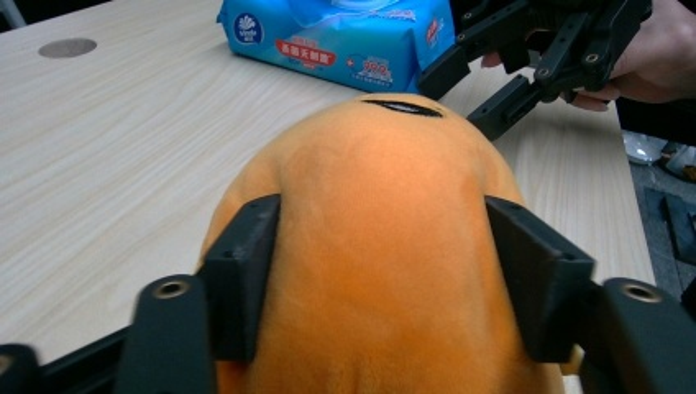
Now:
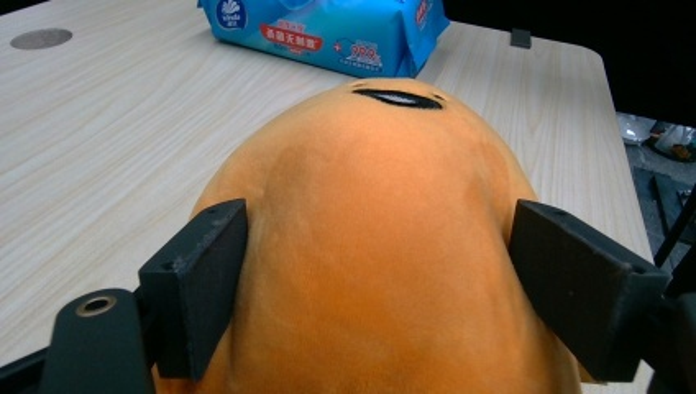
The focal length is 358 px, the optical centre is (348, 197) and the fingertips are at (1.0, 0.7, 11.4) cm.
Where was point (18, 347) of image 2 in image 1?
[37, 343]
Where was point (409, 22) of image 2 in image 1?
[420, 40]
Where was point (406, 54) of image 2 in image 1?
[416, 71]
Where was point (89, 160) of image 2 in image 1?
[108, 166]
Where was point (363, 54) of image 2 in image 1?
[374, 70]
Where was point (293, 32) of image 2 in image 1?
[307, 47]
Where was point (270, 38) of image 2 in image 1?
[284, 53]
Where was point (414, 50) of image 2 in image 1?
[424, 66]
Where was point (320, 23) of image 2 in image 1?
[333, 40]
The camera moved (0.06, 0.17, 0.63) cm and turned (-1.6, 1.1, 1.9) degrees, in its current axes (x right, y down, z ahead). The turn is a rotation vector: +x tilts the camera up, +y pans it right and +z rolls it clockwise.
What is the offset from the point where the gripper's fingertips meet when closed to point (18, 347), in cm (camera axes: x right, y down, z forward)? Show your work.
Match in image 1: (37, 343)
Lens distortion: small
Corrected for the turn = (37, 343) rotated by (1.6, -1.1, -1.9) degrees = (33, 344)
Shift in x = 33 - 18 = 15 px
Pixels from centre = 33 - 348 = -315 px
Depth = (focal length · move right - pixels from centre · move ahead) / shift = (358 · 0.06 - (-315) · 0.63) / 15 = (21.48 - (-198.45)) / 15 = 219.93 / 15 = 14.7 cm
Right of the camera = (x - centre x) · depth / focal length = (18 - 348) · 14.7 / 358 = -13.6 cm
Down from the camera = (y - centre y) · depth / focal length = (347 - 197) · 14.7 / 358 = 6.2 cm
From the fingertips = (right, down, depth) - fingertips = (-13.6, 6.2, 14.7) - (1.0, 0.7, 11.4) = (-14.6, 5.5, 3.3) cm
Between the fingers? no
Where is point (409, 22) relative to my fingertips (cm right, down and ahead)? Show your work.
Match in image 1: (420, 40)
Lens distortion: small
Corrected for the turn = (420, 40) rotated by (1.6, -1.1, -1.9) degrees = (408, 26)
Shift in y = 26 - 22 = 4 px, too small to triangulate
Depth by eye ≈ 28.1 cm
Right of the camera ≈ 4.9 cm
Down from the camera ≈ -13.9 cm
From the fingertips = (right, down, depth) - fingertips = (4.9, -13.9, 28.1) - (1.0, 0.7, 11.4) = (3.9, -14.6, 16.7) cm
Between the fingers? no
